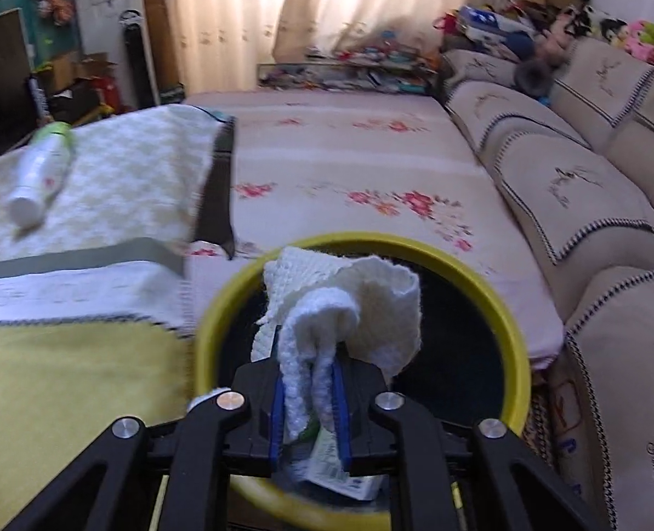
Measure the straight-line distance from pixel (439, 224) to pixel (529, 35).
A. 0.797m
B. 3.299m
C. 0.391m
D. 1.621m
D
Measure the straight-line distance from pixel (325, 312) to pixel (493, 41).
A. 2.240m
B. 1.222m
A
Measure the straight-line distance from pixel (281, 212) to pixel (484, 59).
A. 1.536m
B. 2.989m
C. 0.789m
A
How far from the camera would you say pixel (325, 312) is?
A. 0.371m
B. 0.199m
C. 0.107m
C
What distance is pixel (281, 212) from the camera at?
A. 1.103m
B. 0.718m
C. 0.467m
A
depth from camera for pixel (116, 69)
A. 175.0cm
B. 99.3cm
A
